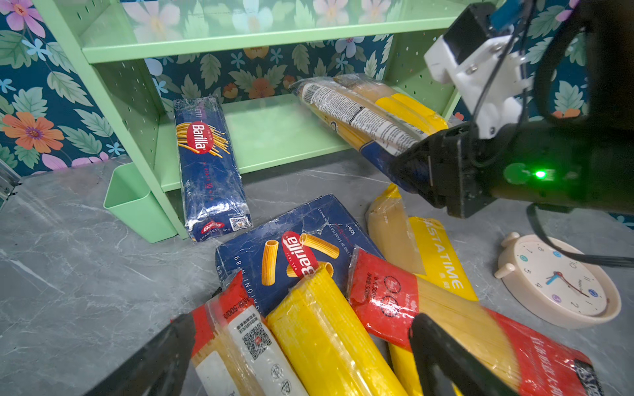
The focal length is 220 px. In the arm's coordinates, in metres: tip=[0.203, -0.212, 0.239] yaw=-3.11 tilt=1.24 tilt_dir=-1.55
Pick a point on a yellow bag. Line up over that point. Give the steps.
Yellow bag: pixel (326, 335)
Going straight down, the gripper lands at: (297, 385)
Error right in the image ~ 0.028 m
Error up in the image ~ 0.037 m
Image right, in the arm's axes = (cos(yaw), sin(yaw)) = (cos(-3.11), sin(-3.11)) = (-1.000, -0.032)
Image up, in the arm's axes = (-sin(yaw), cos(yaw)) = (0.032, -1.000)
Move = error right * image right + error up * image up = 0.028 * (-1.000, -0.032) + 0.037 * (0.032, -1.000) = (-0.027, -0.038) m
New position = tip + move = (0.203, -0.212) + (-0.027, -0.038) = (0.176, -0.250) m
Length of the move = sqrt((-0.027)**2 + (-0.038)**2) = 0.047 m
Lined up to begin with (within 0.02 m)? 0.047 >= 0.02, so no
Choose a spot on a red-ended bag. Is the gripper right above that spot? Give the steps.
Red-ended bag: pixel (236, 329)
Going straight down, the gripper lands at: (297, 385)
Error right in the image ~ -0.061 m
Error up in the image ~ 0.040 m
Image right, in the arm's axes = (cos(yaw), sin(yaw)) = (cos(-3.11), sin(-3.11)) = (-1.000, -0.032)
Image up, in the arm's axes = (-sin(yaw), cos(yaw)) = (0.032, -1.000)
Move = error right * image right + error up * image up = -0.061 * (-1.000, -0.032) + 0.040 * (0.032, -1.000) = (0.062, -0.038) m
New position = tip + move = (0.203, -0.212) + (0.062, -0.038) = (0.265, -0.250) m
Length of the move = sqrt(0.062**2 + (-0.038)**2) = 0.073 m
Lined up (within 0.02 m)? 0.073 >= 0.02, so no
